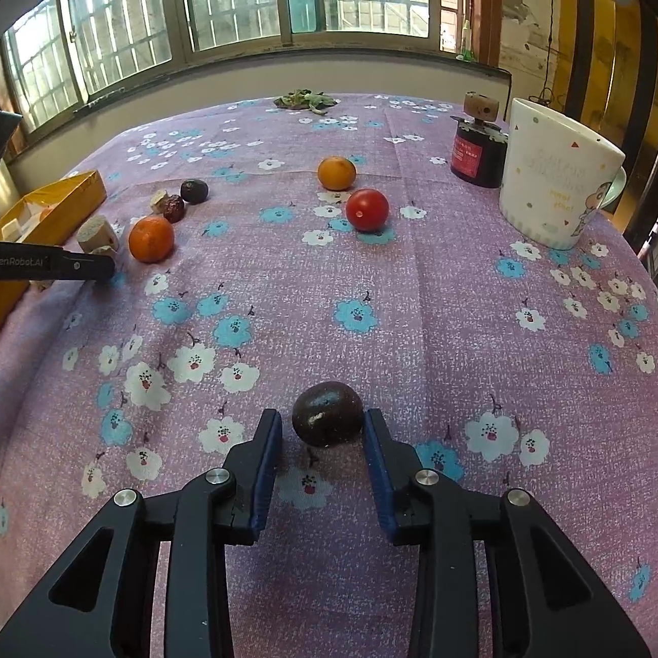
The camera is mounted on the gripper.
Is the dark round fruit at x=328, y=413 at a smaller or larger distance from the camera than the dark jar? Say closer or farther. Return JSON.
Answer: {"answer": "closer"}
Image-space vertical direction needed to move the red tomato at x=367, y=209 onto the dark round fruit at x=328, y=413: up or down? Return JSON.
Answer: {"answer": "down"}
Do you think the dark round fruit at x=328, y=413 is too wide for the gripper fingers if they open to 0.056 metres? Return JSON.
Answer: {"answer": false}
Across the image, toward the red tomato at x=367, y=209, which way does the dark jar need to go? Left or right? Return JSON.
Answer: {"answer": "left"}
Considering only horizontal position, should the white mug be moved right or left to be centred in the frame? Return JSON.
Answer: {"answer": "left"}
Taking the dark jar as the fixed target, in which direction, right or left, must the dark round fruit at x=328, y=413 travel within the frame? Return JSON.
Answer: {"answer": "right"}
